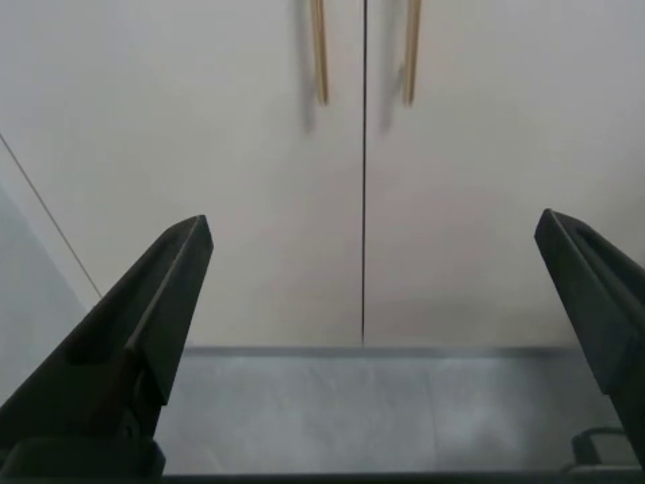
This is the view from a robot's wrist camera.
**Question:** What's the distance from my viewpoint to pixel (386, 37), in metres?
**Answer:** The camera is 0.365 metres from pixel (386, 37).

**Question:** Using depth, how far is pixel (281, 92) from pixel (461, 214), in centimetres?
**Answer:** Just about 23.9 centimetres.

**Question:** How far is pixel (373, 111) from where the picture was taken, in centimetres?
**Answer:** Roughly 41.2 centimetres.

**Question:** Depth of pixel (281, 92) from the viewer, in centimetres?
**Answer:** I'd estimate 40.2 centimetres.

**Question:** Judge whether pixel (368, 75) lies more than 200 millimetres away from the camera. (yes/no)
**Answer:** Yes.

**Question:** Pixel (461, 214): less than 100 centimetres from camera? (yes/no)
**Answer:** Yes.

